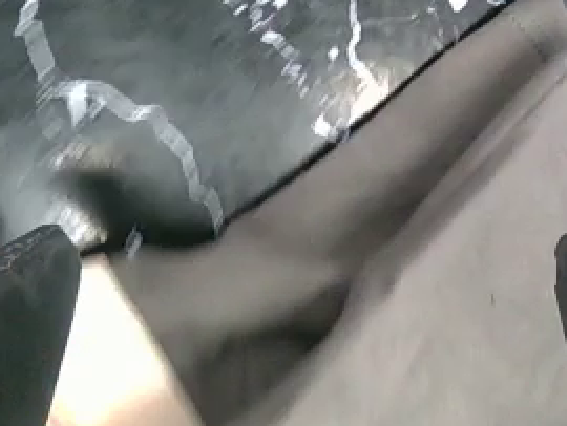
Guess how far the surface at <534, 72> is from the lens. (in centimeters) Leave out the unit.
25.5
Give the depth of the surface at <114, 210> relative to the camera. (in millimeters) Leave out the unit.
211
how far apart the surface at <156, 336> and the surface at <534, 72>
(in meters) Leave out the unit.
0.142
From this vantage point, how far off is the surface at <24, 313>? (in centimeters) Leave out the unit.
12.9
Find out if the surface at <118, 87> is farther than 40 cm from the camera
No
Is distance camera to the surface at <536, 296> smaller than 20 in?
Yes
